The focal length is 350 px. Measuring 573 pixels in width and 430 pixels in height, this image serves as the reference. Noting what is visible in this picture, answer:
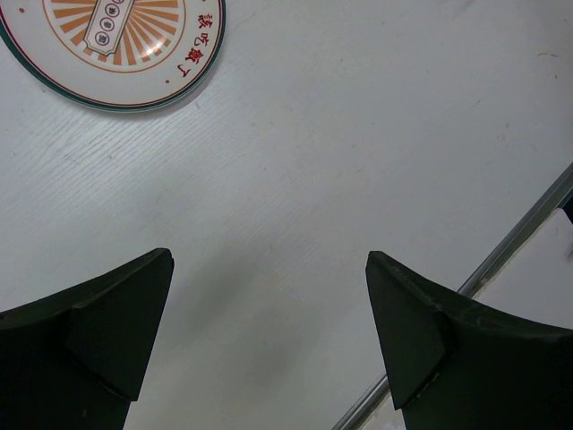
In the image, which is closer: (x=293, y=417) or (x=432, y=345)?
(x=432, y=345)

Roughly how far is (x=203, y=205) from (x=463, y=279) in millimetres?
321

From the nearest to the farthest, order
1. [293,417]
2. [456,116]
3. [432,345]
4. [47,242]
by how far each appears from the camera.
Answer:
[432,345]
[47,242]
[293,417]
[456,116]

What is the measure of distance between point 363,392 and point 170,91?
376 millimetres

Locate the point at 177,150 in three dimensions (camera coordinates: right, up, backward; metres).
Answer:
(-0.094, 0.063, -0.323)

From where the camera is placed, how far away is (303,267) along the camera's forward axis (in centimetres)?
36.6

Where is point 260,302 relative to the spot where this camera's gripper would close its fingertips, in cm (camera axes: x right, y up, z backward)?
(-1.4, -6.8, -20.6)

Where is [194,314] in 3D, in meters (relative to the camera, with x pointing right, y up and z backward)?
(-0.082, -0.093, -0.338)

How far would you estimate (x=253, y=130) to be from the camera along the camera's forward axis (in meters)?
0.34

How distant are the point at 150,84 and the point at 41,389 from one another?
291 millimetres

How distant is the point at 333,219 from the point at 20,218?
28.6 cm

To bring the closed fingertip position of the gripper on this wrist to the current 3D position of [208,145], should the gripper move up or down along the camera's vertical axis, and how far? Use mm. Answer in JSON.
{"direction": "up", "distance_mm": 85}

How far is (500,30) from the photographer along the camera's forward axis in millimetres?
413

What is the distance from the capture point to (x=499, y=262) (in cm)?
43.7

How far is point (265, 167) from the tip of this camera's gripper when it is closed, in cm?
20.9

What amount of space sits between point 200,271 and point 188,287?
18 millimetres

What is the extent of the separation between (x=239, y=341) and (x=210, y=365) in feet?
0.12

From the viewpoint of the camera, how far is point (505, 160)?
1.409 feet

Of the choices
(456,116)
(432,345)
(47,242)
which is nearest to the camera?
(432,345)

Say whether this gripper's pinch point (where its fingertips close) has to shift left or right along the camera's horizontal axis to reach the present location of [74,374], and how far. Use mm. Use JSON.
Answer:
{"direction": "left", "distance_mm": 44}

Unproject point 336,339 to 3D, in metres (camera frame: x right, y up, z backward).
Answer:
(0.061, -0.132, -0.382)

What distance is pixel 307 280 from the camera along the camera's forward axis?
14.48 inches

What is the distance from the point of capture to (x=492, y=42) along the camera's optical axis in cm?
41.2

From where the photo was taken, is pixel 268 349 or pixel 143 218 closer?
pixel 143 218

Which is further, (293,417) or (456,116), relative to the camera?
(456,116)

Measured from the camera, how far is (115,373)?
0.10 metres

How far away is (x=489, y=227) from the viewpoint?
0.43 metres
